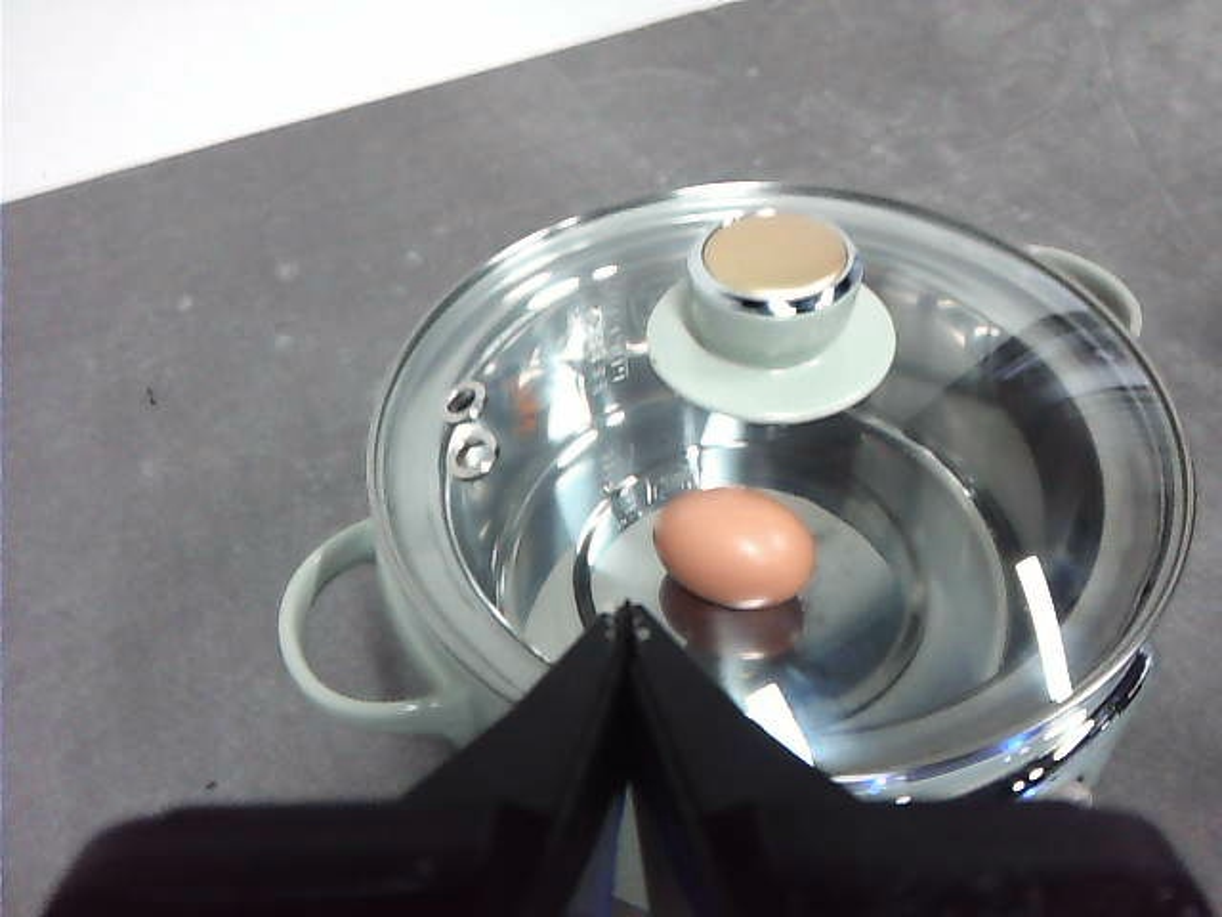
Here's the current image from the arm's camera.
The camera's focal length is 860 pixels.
Prompt: To reach the lid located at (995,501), which vertical direction in the picture must the handle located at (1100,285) travel?
1: up
2: down
Response: 2: down

Prompt: Keeping the camera still, which direction would the lid have to move to be centred left-to-right in the image? Select left or right.
1: left
2: right
Response: 1: left

Prompt: The egg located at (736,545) is the target. Which way does the lid have to move in the image to reach it, right or left?
1: right
2: left
Response: 2: left

Prompt: In the photo, does the egg lie right or left of the handle?
1: left
2: right
Response: 1: left

Prompt: Is the egg over 2.5 centimeters wide?
1: No
2: Yes
Response: 2: Yes

Prompt: In the image, to move the egg to the handle, is the direction down or up?
1: up
2: down
Response: 1: up

